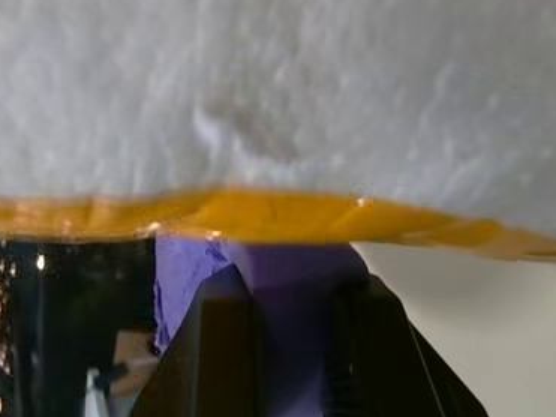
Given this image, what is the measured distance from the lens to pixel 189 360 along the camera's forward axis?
0.067 meters

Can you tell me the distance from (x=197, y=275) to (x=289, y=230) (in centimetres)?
4.5

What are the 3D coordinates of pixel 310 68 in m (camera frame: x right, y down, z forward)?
(0.003, -0.013, 0.057)

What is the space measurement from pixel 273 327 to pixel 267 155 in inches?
1.14

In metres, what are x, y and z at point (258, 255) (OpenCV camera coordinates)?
(-0.003, 0.006, 0.080)

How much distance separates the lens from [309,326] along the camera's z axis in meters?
0.080

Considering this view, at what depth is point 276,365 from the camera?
81 millimetres

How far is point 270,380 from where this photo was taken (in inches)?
3.21

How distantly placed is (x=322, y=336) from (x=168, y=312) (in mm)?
56

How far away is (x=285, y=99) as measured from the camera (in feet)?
0.189

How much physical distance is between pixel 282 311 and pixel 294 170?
25 mm

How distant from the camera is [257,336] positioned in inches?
2.81

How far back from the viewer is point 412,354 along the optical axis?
0.071 meters

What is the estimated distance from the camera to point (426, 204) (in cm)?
6.6

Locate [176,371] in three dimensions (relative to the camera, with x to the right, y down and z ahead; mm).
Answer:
(-12, 19, 67)

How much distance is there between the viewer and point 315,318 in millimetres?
80
